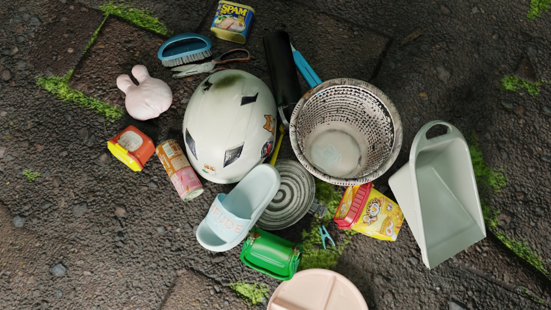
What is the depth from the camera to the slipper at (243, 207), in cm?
88.7
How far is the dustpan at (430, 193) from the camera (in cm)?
84.2
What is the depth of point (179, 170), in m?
0.920
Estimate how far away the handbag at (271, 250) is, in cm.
86.0
